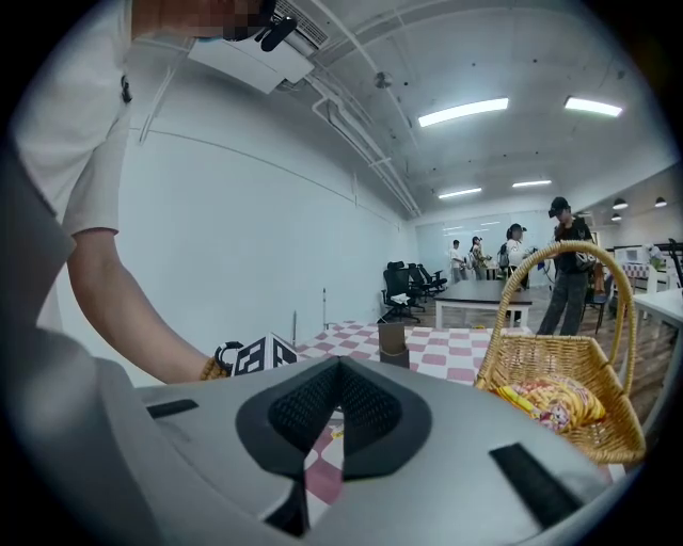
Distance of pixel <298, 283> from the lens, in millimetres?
Around 1451 mm.
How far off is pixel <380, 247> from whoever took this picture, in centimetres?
Around 297.9 cm.
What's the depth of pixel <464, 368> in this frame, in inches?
Around 14.8 in.
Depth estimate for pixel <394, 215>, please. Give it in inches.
Around 152.1 in.
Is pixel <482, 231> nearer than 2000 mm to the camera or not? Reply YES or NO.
NO.
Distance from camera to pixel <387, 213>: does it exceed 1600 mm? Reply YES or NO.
YES.
